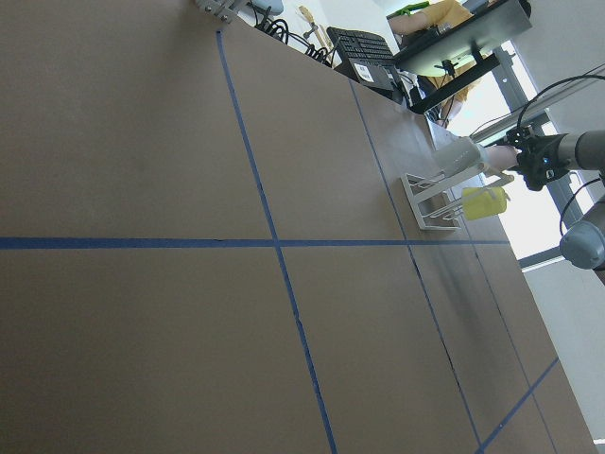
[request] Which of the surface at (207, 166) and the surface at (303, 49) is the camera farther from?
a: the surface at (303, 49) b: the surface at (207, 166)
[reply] a
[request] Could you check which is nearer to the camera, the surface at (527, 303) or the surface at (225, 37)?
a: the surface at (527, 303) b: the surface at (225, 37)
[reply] b
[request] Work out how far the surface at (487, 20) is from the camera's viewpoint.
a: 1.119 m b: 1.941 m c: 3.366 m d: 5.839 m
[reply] a
